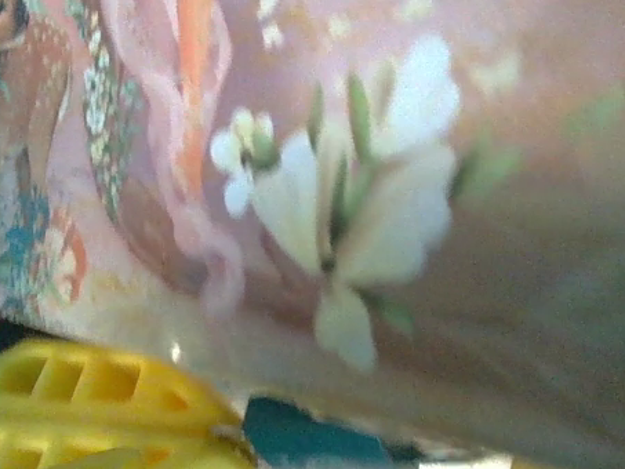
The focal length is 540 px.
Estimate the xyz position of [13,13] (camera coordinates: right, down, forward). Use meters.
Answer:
(-0.062, -0.046, 0.115)

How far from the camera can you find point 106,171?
0.092 m

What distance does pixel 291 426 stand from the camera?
8.9 centimetres

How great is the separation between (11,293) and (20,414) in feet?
0.086

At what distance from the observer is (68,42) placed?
100 millimetres

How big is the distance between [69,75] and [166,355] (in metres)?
0.055

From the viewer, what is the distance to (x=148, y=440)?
0.342 feet

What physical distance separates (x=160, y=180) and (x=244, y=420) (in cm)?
4.5

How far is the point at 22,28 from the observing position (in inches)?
4.42

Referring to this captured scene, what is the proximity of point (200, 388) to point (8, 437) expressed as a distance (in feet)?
0.129

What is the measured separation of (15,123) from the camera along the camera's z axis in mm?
115

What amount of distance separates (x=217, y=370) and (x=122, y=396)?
2.00 inches

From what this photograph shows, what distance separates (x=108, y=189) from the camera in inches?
3.61

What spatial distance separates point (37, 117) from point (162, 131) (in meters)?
0.041

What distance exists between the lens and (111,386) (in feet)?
0.380

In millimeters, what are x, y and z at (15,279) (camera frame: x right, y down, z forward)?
(-64, 10, 116)

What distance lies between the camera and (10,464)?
0.103 m

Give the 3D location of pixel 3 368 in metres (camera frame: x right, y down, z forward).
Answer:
(-0.069, 0.030, 0.119)
